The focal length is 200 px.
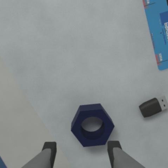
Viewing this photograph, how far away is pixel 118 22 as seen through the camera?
0.205 meters

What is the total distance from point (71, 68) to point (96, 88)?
0.113 ft

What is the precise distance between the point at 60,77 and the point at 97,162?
10.8 cm

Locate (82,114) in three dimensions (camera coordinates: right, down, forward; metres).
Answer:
(-0.002, 0.030, 0.201)

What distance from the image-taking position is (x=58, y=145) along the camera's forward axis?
228mm

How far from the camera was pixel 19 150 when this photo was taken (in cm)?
22.9

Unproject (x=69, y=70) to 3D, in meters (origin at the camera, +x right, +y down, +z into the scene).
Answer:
(-0.015, -0.014, 0.212)

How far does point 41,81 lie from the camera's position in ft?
0.701

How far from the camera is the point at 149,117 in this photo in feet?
0.739

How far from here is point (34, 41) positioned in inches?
8.10

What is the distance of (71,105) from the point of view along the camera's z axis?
0.220 metres

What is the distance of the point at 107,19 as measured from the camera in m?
0.204

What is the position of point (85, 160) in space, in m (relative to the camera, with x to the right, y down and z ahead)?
(0.002, 0.088, 0.233)

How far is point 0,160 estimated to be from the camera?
119.4 centimetres
